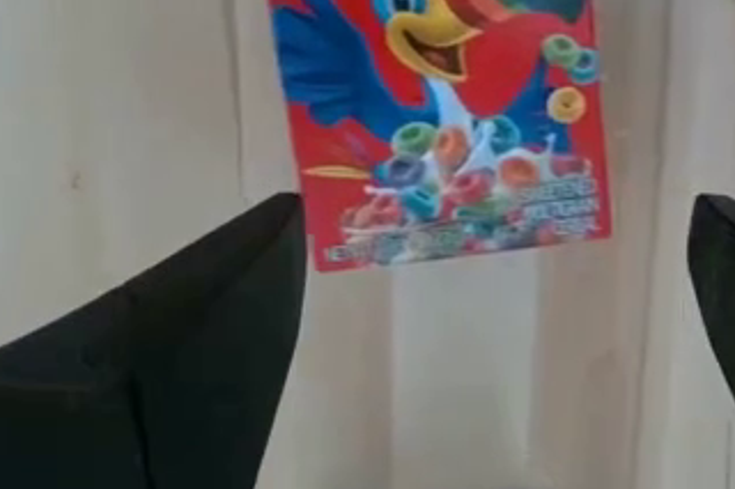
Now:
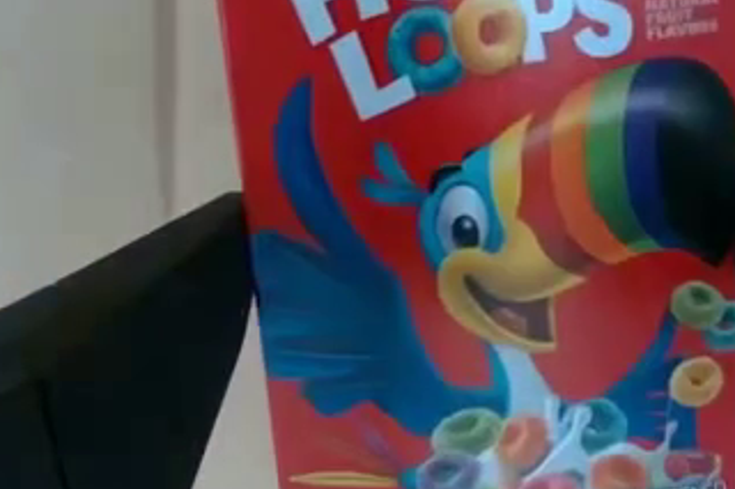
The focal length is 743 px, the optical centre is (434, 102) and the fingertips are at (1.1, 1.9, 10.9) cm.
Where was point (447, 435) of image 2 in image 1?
[401, 141]
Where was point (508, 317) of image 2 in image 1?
[434, 58]
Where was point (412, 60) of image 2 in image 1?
out of view
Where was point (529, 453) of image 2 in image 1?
[456, 154]
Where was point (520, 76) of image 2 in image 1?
out of view
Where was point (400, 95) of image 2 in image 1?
out of view
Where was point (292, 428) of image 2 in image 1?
[303, 136]
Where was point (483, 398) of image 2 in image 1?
[422, 115]
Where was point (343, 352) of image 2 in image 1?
[331, 83]
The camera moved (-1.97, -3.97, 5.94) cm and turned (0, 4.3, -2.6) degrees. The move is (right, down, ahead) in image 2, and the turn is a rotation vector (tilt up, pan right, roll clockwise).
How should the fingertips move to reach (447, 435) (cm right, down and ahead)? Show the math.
In image 1: (401, 141)
Lens distortion: small
Without the rotation = (401, 141) rotated by (0, -4.3, 2.6) degrees = (343, 138)
Disparity in y = 138 - 435 = -297 px
Pixels from centre = 138 - 102 = 36 px
Depth = (focal length × move down - pixels from centre × move ahead) / disparity = (743 × (-3.97) - 36 × 5.94) / (-297) = (-2949.71 - 213.84) / (-297) = -3163.55 / (-297) = 10.7 cm
Right of the camera = (x - centre x) × depth / focal length = (447 - 434) × 10.7 / 743 = 0.2 cm
Down from the camera = (y - centre y) × depth / focal length = (435 - 102) × 10.7 / 743 = 4.8 cm
Offset = (right, down, depth) - fingertips = (0.2, 4.8, 10.7) - (1.1, 1.9, 10.9) = (-0.9, 2.9, -0.2) cm
Between the fingers? no
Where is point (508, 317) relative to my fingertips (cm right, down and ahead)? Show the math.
In image 1: (434, 58)
Lens distortion: small
Without the rotation = (434, 58) rotated by (0, -4.3, 2.6) degrees = (380, 57)
Disparity in y = 57 - 317 = -260 px
Pixels from centre = 57 - 102 = -45 px
Depth = (focal length × move down - pixels from centre × move ahead) / disparity = (743 × (-3.97) - (-45) × 5.94) / (-260) = (-2949.71 - (-267.3)) / (-260) = -2682.41 / (-260) = 10.3 cm
Right of the camera = (x - centre x) × depth / focal length = (508 - 434) × 10.3 / 743 = 1.0 cm
Down from the camera = (y - centre y) × depth / focal length = (317 - 102) × 10.3 / 743 = 3.0 cm
Offset = (right, down, depth) - fingertips = (1.0, 3.0, 10.3) - (1.1, 1.9, 10.9) = (-0.1, 1.1, -0.6) cm
Between the fingers? yes
